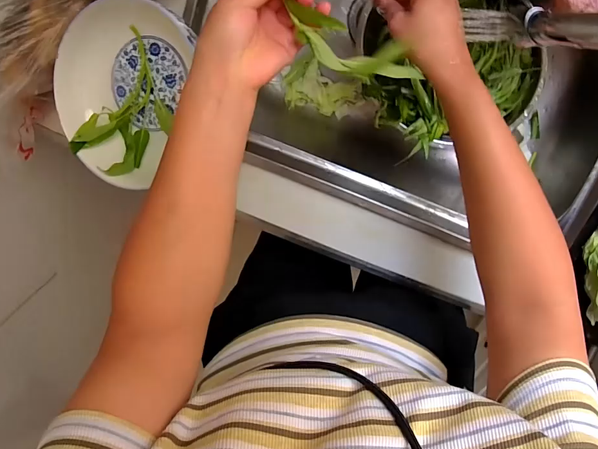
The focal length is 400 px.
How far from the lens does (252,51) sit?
297 mm

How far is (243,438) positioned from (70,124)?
1.475 feet

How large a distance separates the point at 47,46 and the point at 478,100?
470 millimetres

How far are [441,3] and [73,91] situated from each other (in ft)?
1.47

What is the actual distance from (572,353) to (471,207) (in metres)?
0.16

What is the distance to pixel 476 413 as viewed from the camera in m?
0.21

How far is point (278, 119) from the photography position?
0.60m

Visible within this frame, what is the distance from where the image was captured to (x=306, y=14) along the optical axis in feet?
0.91

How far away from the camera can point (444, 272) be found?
52.1 centimetres

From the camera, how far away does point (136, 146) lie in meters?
0.46

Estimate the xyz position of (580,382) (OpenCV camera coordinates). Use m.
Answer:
(0.192, 0.109, 0.203)

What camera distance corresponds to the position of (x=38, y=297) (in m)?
0.86

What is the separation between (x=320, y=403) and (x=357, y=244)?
29.2 centimetres

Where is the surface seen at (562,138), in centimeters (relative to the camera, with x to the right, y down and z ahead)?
(41.3, -12.8, 50.3)

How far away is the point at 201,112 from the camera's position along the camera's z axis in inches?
11.50

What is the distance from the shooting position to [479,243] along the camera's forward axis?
320 mm

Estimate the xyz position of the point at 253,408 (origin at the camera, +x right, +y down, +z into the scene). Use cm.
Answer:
(-3.0, 12.5, 24.6)
